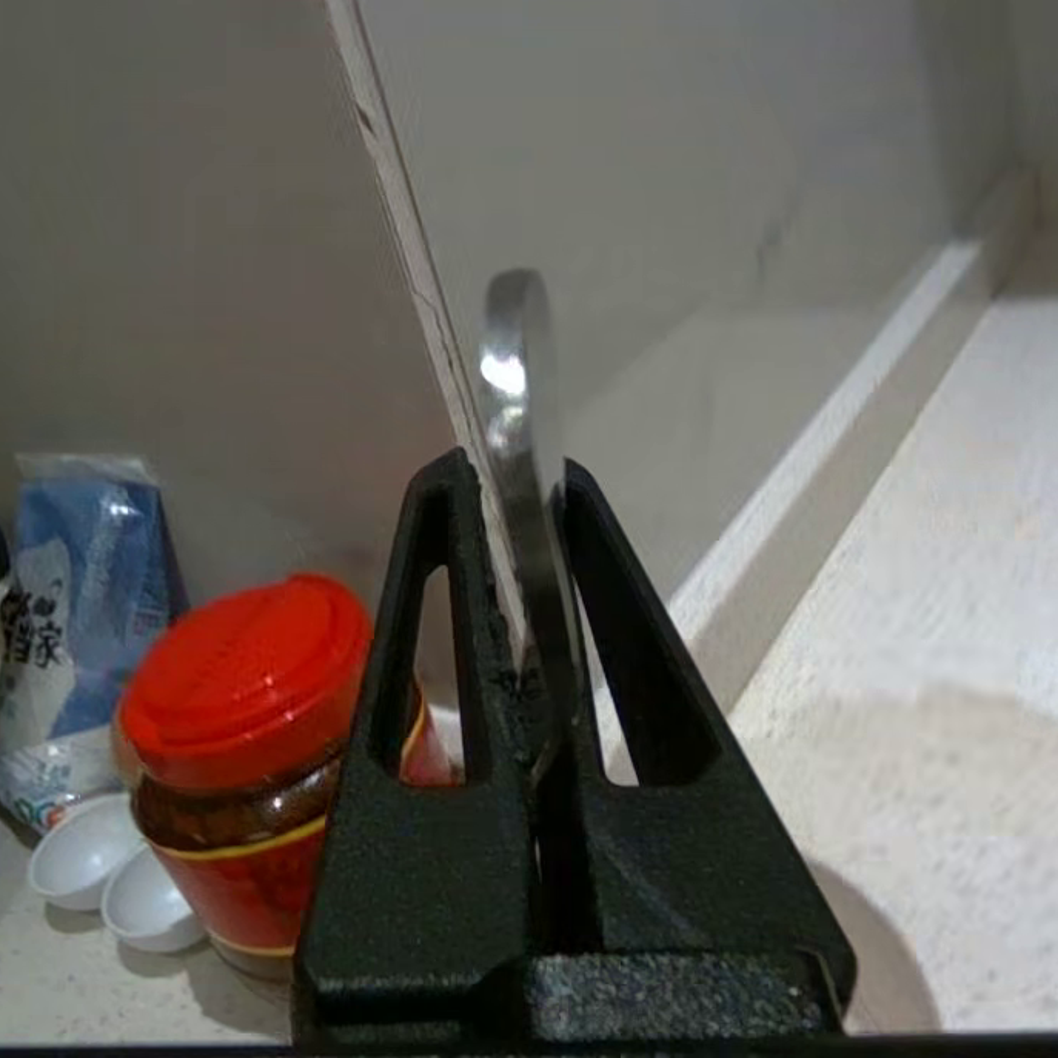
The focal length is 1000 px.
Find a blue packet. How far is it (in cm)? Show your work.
Pixel: (85, 596)
Edges: (72, 806), (112, 457)
Size in pixels = sqrt((112 - 72)**2 + (806 - 457)**2) = 351 px
True size ~ 14.3 cm
Depth = focal length * true size / size in pixels = 1000 * 14.3 / 351 = 40.7 cm
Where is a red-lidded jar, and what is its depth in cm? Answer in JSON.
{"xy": [239, 719], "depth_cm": 25.1}
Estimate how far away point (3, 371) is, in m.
0.415
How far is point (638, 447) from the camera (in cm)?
33.8
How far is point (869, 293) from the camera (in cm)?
50.0
